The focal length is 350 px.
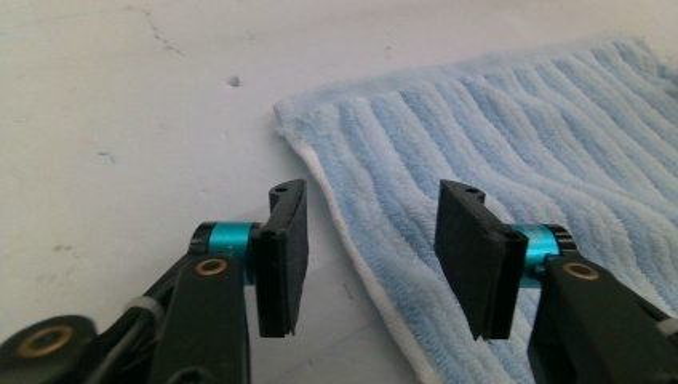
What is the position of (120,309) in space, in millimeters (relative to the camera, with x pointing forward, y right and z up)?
(99, -63, -34)

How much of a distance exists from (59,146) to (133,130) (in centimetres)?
2.4

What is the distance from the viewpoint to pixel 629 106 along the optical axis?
199mm

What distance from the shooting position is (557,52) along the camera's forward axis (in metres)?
0.218

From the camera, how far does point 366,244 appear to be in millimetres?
100

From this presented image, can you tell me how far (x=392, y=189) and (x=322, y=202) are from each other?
2.6cm

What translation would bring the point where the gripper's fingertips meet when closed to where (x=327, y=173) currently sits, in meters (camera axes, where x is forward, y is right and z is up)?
(0.006, -0.014, 0.014)

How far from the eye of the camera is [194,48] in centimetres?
16.2

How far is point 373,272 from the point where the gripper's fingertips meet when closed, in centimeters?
2.3

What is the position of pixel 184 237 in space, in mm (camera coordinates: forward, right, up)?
(114, -51, -15)

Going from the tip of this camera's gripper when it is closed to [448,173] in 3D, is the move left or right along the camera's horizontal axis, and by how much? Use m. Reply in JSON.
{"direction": "right", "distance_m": 0.034}

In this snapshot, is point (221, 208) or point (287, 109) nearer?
point (221, 208)

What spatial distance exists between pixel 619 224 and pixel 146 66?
0.683ft

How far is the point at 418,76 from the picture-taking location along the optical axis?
0.177 m

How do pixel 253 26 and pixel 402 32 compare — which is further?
pixel 402 32

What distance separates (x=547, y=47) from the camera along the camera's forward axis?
0.219 m

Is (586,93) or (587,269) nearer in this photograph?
(587,269)

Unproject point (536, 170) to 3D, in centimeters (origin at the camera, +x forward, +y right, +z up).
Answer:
(15.7, 9.0, 1.0)

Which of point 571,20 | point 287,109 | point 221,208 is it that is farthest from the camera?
point 571,20

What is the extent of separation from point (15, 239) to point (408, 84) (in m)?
0.164

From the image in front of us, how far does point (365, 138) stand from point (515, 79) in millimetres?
111

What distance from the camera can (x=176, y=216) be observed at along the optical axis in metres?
0.117

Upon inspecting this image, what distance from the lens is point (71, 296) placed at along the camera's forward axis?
0.099m

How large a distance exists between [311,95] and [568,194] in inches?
4.72

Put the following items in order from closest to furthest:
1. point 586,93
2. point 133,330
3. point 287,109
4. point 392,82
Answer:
point 133,330 → point 287,109 → point 392,82 → point 586,93

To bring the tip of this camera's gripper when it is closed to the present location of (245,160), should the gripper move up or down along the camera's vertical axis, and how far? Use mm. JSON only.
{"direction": "up", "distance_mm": 20}

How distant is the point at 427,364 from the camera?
86mm
